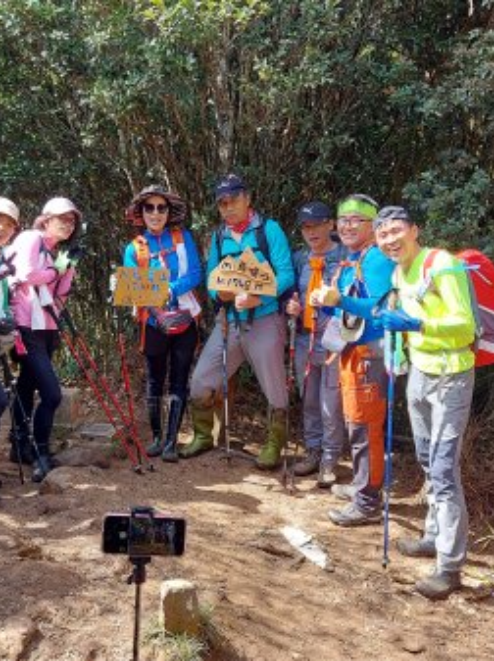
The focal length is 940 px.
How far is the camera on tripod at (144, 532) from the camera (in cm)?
330.1
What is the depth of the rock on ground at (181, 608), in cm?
394.1
